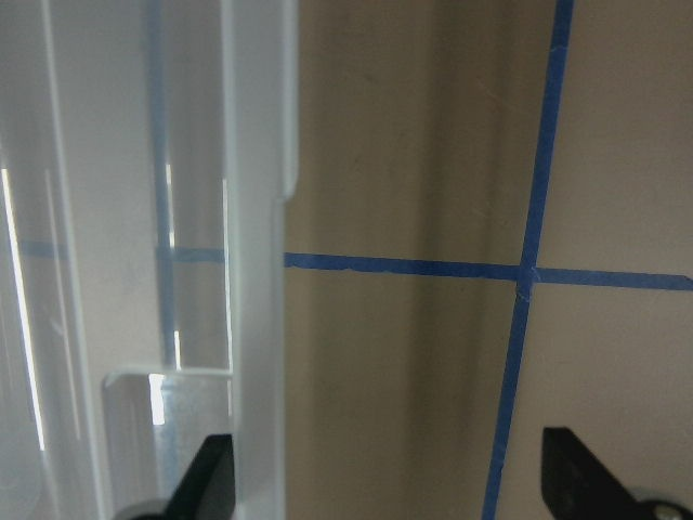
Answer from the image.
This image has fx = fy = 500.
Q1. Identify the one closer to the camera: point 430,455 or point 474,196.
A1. Point 474,196.

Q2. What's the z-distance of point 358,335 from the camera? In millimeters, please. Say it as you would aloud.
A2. Three hundred forty-three millimetres.

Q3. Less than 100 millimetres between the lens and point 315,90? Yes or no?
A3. No.

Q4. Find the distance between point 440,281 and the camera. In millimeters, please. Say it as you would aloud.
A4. Three hundred thirty-one millimetres.

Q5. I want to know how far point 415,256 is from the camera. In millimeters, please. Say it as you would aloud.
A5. Three hundred twenty-seven millimetres.

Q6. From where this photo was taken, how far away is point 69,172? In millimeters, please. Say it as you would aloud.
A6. Three hundred eighteen millimetres.

